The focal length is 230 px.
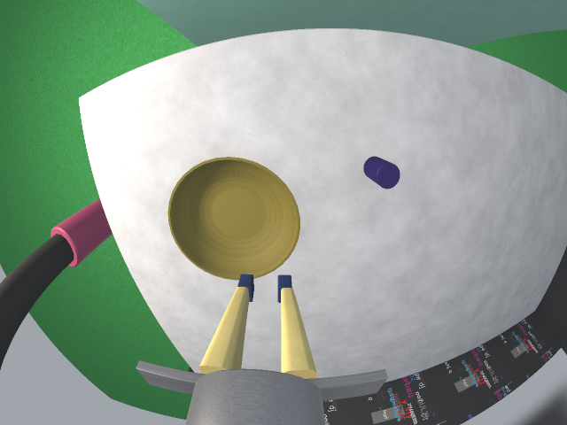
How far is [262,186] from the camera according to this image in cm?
27.5

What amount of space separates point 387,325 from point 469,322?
0.993 feet

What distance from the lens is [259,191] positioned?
28.4 cm

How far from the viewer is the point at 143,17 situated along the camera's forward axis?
0.791 meters

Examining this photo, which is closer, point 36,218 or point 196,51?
point 196,51

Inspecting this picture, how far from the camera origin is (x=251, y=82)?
0.236 meters

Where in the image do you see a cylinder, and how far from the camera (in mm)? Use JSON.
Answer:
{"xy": [382, 172], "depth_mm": 234}

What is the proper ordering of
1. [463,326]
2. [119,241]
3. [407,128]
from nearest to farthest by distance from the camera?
[407,128], [119,241], [463,326]

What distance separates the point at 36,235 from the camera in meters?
1.317

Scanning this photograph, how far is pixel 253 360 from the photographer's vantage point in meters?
0.437

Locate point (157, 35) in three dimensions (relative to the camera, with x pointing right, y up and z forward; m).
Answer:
(-0.677, 0.948, 0.852)

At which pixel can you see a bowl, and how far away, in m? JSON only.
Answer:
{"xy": [234, 218], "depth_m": 0.298}

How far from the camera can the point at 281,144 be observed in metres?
0.266

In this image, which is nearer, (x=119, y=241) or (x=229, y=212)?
(x=229, y=212)

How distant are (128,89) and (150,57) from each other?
107.7 centimetres

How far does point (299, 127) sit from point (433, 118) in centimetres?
18.7

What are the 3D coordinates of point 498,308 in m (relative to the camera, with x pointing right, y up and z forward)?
(0.637, -0.285, 0.431)

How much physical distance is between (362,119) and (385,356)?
0.531 metres

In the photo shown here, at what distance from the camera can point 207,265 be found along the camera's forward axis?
291 mm
